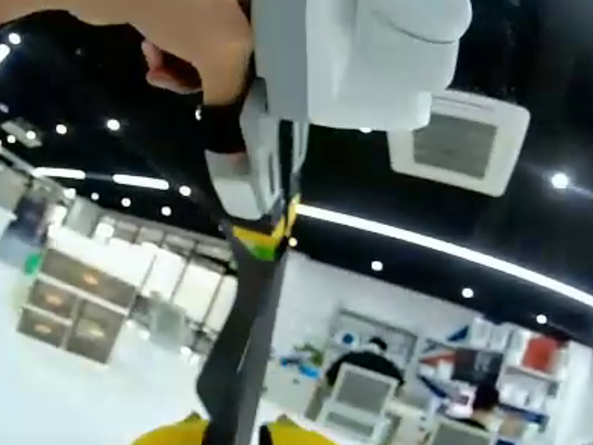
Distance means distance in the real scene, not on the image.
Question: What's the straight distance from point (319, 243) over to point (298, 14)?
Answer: Approximately 5.16m.

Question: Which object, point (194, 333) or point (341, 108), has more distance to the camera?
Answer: I think point (194, 333).

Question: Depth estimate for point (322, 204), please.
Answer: Point (322, 204) sits about 4.08m away.

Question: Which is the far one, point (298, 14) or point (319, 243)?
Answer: Point (319, 243) lies farther out.

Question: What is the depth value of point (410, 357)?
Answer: I'd estimate 4.32m.

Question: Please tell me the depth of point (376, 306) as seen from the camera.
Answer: Somewhere near 4.92m.

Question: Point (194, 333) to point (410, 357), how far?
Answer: Roughly 3.57m in a straight line.

